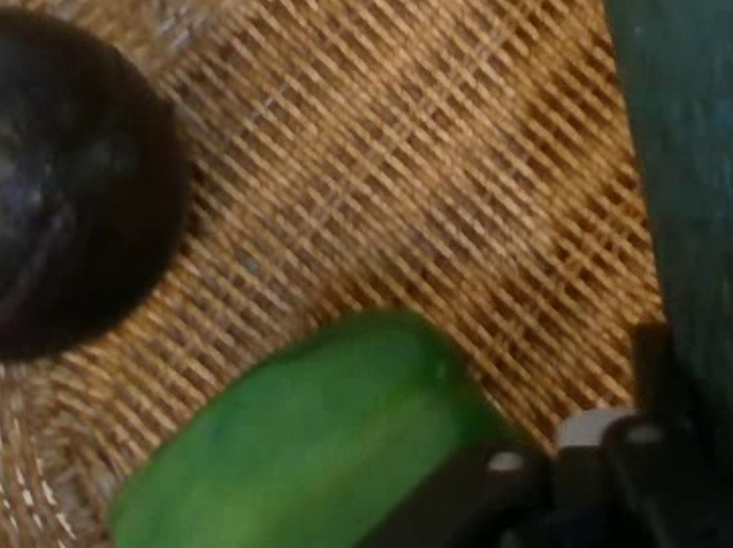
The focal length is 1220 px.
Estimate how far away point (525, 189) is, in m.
0.316
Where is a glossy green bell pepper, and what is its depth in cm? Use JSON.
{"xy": [296, 498], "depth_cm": 23.6}
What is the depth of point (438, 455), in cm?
24.0
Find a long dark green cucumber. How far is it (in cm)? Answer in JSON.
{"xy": [723, 85], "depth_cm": 15.3}
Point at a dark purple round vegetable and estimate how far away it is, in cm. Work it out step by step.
Pixel: (25, 205)
Endpoints: (44, 15), (44, 356)
Apparent size = 356 − 15 = 341 px
True size ≈ 7.8 cm
Distance = focal length × true size / apparent size = 1220 × 7.8 / 341 = 27.9 cm
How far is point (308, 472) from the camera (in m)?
0.238
